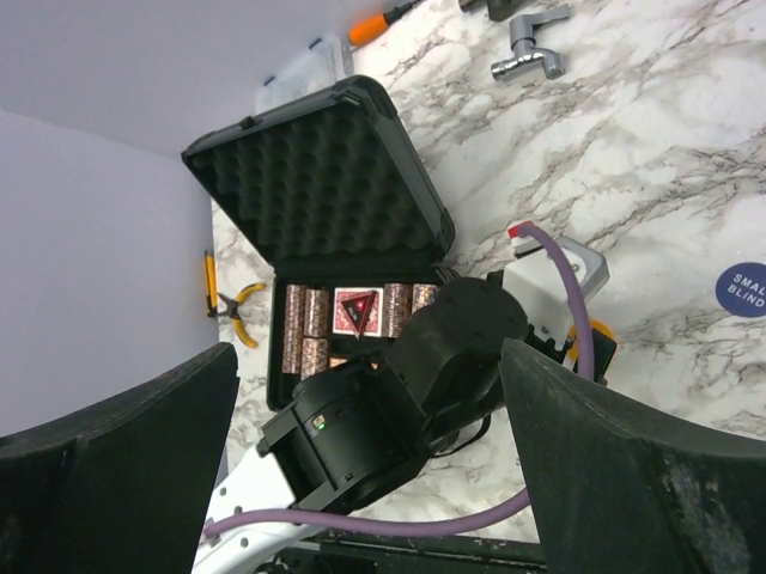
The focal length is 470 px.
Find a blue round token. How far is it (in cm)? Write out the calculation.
Pixel: (740, 287)
Endpoints: (740, 263), (740, 316)
Size in pixels = 316 - 263 = 53 px
Actual size ≈ 4.6 cm
Distance from the camera = focal length * actual size / size in pixels = 470 * 4.6 / 53 = 40.8 cm
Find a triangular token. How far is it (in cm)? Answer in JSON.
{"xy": [357, 307], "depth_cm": 64.7}
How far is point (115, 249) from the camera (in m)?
0.85
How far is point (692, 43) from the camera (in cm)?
44.2
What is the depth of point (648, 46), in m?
0.47
